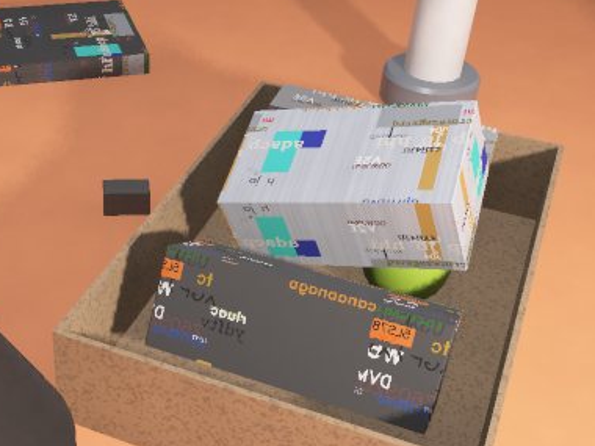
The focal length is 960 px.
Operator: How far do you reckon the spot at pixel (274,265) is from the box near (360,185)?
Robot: 7.8 cm.
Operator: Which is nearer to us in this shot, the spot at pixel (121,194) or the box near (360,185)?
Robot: The box near (360,185).
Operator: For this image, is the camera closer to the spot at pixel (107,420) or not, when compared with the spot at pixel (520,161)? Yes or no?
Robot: Yes.
